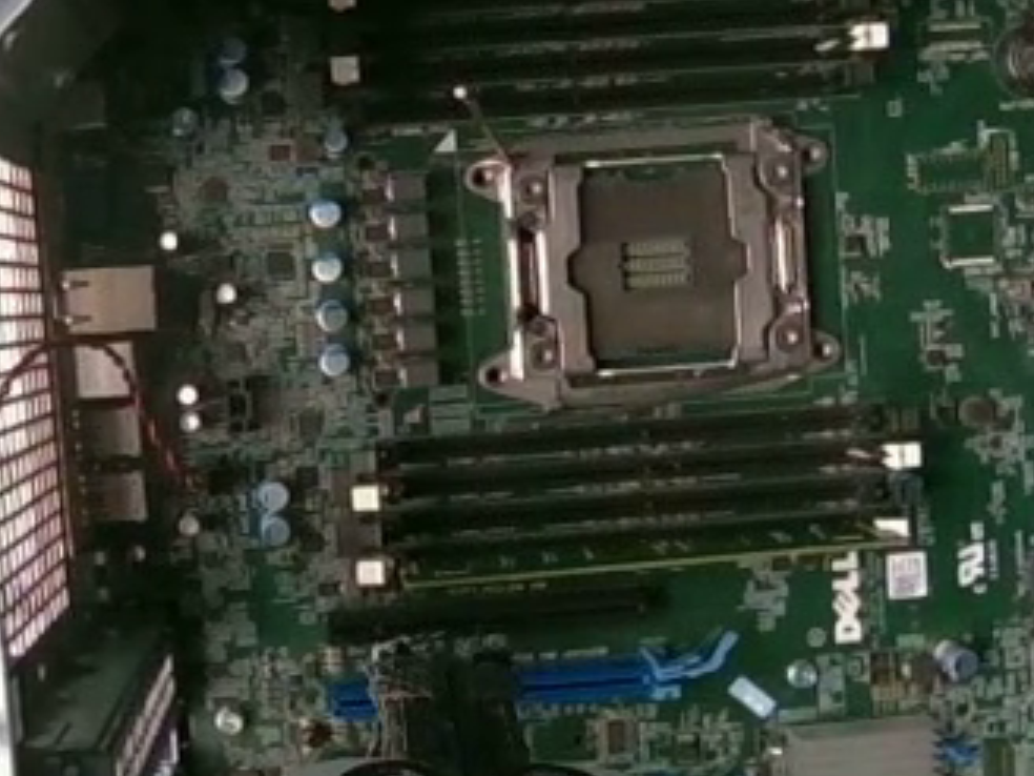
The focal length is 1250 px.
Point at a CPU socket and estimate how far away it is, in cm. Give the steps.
Location: (654, 247)
Edges: (508, 276), (806, 253)
Span in pixels = √((806 − 508)² + (276 − 253)²) = 299 px
Physical span ≈ 8.4 cm
Distance = focal length × physical span / span in pixels = 1250 × 8.4 / 299 = 35.1 cm
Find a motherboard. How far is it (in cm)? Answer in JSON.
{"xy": [641, 358], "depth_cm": 34.9}
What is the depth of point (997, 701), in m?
0.36
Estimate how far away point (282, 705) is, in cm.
35.4
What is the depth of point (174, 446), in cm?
34.5
